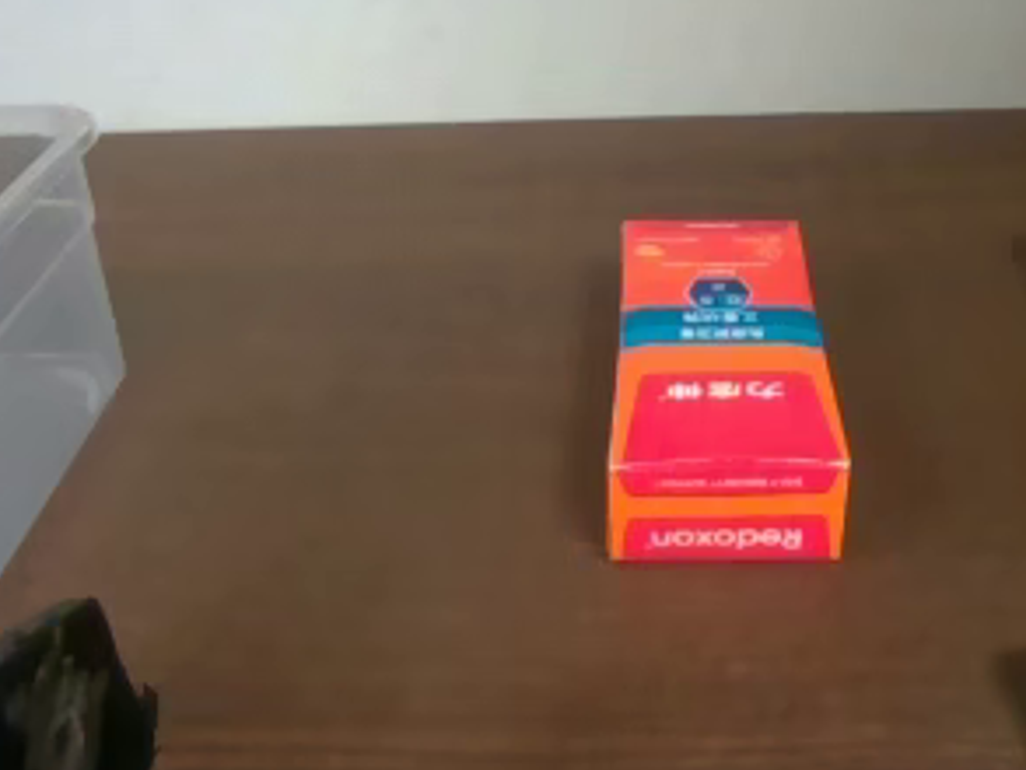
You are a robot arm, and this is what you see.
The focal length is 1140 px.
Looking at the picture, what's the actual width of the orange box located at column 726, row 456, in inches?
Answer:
About 2.5 in
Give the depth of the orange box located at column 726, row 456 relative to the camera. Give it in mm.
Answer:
About 322 mm
